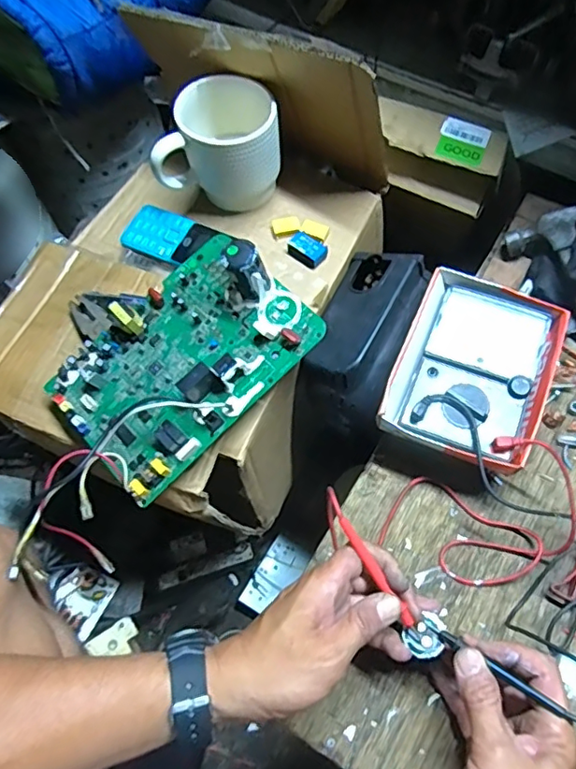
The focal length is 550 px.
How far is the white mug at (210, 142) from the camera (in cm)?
54.6
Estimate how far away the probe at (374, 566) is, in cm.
39.2
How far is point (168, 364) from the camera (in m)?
0.418
